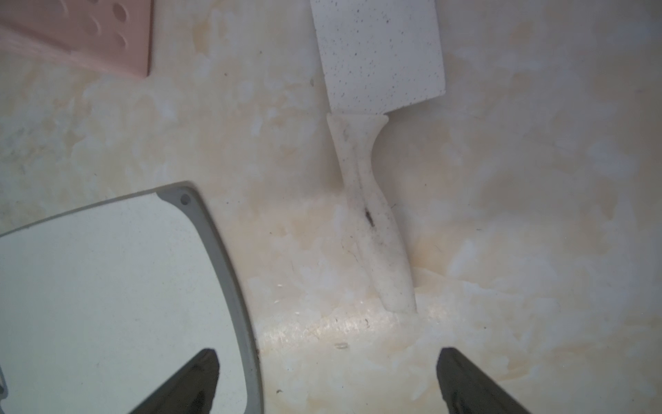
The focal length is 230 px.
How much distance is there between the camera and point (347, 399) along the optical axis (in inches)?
7.07

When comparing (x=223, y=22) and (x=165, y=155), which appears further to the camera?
(x=165, y=155)

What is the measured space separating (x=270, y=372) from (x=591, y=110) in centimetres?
25.9

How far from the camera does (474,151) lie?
13.3cm

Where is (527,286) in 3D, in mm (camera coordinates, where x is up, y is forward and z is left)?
(-41, 140, -121)

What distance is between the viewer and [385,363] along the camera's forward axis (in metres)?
0.17

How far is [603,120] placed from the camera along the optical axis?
0.391 feet

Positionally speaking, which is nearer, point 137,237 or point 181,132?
point 181,132

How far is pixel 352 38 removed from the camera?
0.13 m

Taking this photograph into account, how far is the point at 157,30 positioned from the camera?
0.499 feet

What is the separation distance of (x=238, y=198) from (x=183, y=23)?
0.11 m

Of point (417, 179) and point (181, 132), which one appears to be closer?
point (417, 179)

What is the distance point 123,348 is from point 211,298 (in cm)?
11.4

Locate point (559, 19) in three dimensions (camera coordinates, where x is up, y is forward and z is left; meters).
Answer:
(0.090, 0.115, -0.115)

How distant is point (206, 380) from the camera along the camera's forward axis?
0.273 feet

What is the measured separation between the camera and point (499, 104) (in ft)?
0.41

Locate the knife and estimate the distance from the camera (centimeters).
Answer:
[354,150], 13.4 centimeters

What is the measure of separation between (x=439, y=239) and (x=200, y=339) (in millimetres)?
201
